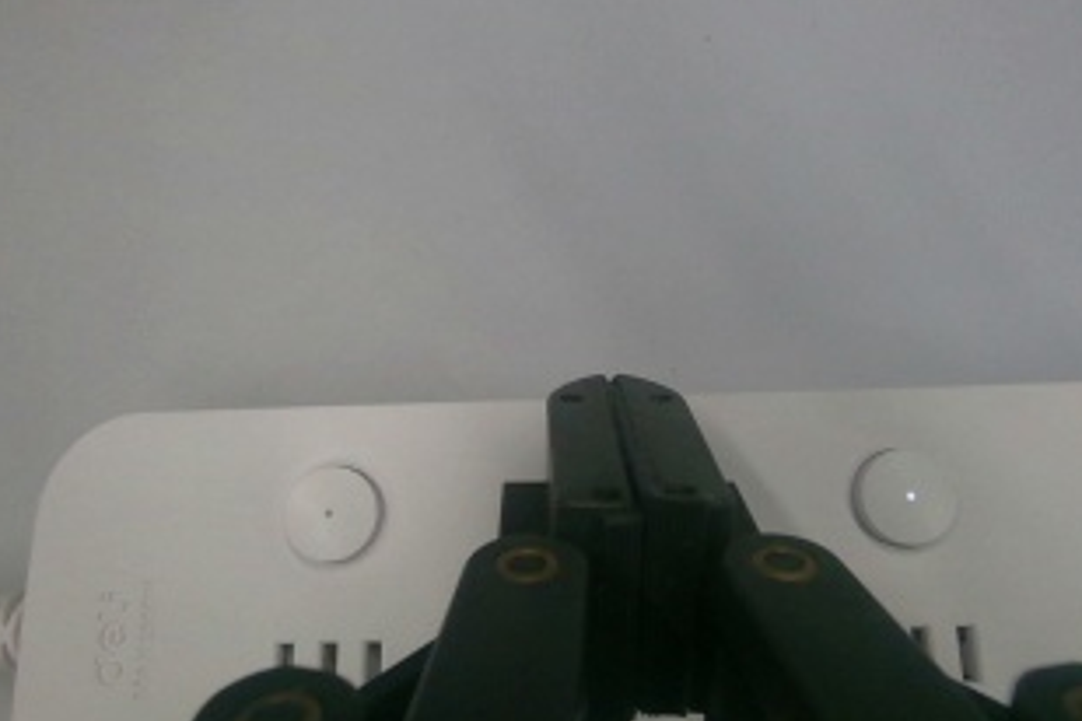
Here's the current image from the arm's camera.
the round button at <908, 502> grip opening (centimeters):
1.4
lens-to-white power strip distance (centimeters):
11.3
